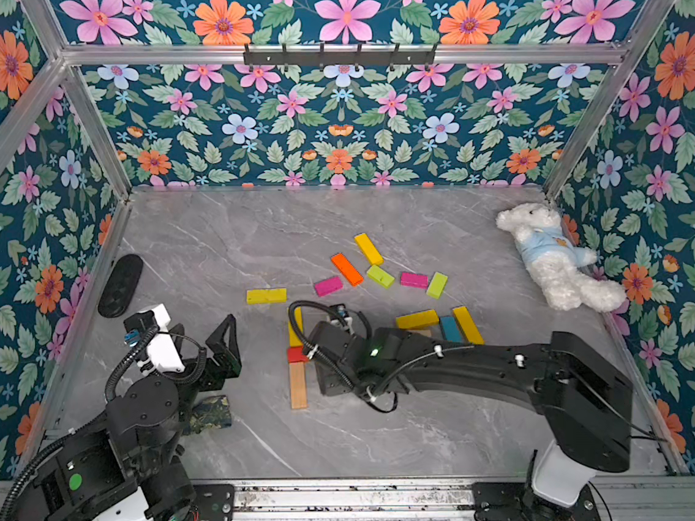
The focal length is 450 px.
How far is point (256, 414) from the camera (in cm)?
85.7
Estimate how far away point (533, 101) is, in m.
1.065
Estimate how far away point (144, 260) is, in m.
1.075
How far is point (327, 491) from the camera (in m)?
0.777
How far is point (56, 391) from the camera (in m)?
0.930
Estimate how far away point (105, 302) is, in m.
0.976
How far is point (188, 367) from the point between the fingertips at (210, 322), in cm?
10.7
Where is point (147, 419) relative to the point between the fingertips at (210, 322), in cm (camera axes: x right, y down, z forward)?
-1.4, 5.6, -21.6
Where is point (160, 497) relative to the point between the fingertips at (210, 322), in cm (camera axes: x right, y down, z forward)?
-6.2, 24.2, -4.0
